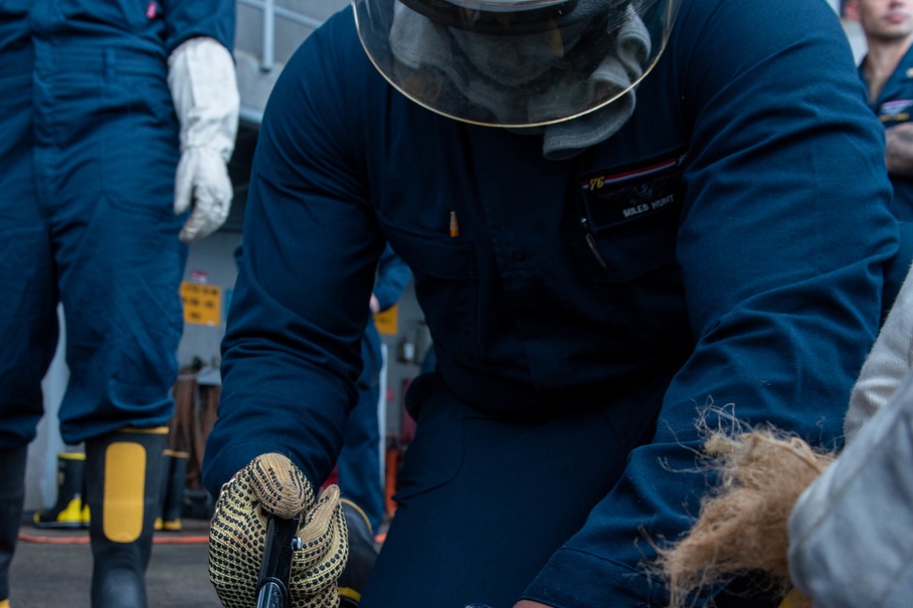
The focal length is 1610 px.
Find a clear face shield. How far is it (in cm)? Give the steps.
Position in the image: (516, 28)
Edges: (356, 22), (676, 13)
Size in the image = √((676 − 356)² + (22 − 13)²) = 320 px
Physical size ≈ 24.5 cm
Distance = focal length × physical size ÷ size in the image = 1610 × 24.5 ÷ 320 = 123.3 cm
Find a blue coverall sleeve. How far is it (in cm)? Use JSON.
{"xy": [748, 273], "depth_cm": 119.0}
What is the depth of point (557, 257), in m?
1.402
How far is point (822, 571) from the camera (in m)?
0.757
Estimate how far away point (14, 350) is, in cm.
214.4
